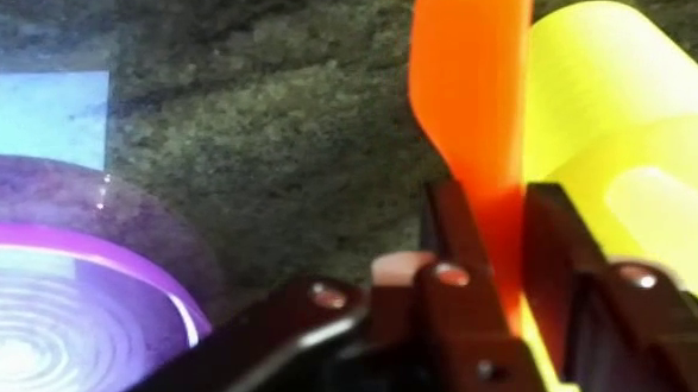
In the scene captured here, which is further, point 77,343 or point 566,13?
point 77,343

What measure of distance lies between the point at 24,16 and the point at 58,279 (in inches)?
4.81

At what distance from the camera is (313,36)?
288 millimetres

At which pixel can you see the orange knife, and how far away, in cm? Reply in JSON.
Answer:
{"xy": [479, 27], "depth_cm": 15.8}

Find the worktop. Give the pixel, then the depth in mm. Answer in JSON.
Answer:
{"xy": [232, 111], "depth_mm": 306}

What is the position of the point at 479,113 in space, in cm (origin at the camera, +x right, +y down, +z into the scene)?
(2.4, -1.5, 16.0)

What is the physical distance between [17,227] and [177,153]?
0.208 ft

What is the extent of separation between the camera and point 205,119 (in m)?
0.31

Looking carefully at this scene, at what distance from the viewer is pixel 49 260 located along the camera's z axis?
33.9 centimetres

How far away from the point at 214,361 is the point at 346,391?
0.02 m

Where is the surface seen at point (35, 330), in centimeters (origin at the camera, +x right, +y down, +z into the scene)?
(-13.2, 5.7, 36.8)

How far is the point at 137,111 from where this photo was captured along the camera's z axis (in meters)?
0.30

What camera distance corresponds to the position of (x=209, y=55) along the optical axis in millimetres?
287

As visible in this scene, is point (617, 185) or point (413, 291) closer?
point (413, 291)

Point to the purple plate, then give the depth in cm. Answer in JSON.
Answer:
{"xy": [117, 348], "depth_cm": 38.7}

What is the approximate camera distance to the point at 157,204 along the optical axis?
13.14 inches

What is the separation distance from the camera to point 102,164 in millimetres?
314

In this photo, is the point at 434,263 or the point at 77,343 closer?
the point at 434,263

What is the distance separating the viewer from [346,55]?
29.6 centimetres
